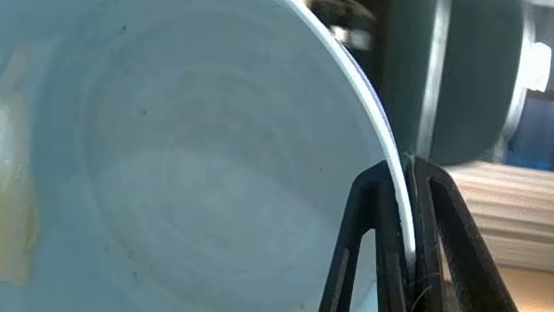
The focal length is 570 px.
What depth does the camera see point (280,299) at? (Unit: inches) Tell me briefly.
Looking through the camera, point (280,299) is about 6.5 in away.
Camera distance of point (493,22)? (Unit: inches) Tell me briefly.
Seen from the camera, point (493,22) lies at a depth of 44.1 in.
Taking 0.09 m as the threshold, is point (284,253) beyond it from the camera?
Yes.
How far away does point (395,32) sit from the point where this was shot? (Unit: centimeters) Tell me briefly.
Measured from the camera, point (395,32) is 86.4 cm away.
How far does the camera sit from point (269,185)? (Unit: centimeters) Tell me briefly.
Along the camera's viewing axis, point (269,185) is 15.6 cm out.
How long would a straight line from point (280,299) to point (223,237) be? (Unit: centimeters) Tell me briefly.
The distance of point (280,299) from point (223,237) is about 2.4 cm.
